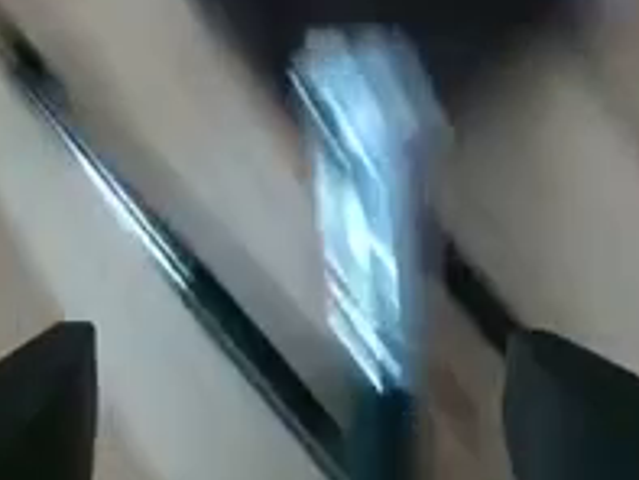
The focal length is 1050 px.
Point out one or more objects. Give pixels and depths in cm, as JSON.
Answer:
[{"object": "thinner dark brush", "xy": [154, 241], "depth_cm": 17.3}, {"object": "silver-ferruled brush", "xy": [358, 225], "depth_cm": 17.0}]

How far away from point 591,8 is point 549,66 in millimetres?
13

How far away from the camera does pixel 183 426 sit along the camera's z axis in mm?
167

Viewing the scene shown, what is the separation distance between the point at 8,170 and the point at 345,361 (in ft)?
0.22

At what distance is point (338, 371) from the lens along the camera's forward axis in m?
0.17

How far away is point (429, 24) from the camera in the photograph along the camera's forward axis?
17.8cm

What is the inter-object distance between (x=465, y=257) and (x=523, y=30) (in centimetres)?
4.0

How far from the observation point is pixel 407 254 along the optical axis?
6.68 inches

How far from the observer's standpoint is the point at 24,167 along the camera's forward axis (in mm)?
177

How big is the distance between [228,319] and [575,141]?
0.06 meters

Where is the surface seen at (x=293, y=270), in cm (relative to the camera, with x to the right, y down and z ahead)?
(-0.5, 0.5, 17.1)

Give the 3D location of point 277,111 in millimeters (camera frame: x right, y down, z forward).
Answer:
(-7, -22, 177)

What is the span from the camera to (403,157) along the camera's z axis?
0.17 m

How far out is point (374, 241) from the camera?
16.9 cm

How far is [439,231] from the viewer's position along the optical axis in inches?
6.73
